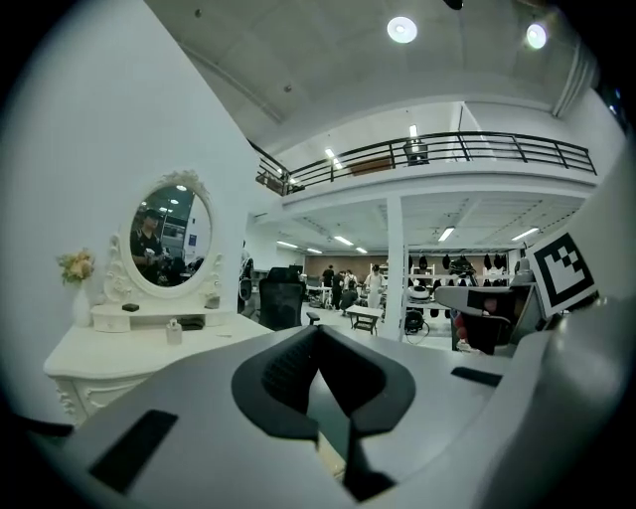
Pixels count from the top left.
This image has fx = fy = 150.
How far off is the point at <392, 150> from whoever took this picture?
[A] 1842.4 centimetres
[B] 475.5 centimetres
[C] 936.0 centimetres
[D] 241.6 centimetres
D
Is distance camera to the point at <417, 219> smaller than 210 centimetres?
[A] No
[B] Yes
A
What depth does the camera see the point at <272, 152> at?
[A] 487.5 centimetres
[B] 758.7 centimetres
A
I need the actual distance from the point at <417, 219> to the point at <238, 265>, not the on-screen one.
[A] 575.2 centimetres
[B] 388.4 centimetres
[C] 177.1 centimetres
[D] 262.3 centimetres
B
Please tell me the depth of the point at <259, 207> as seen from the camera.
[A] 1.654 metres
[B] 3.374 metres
B
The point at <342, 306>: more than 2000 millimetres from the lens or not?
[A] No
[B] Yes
B
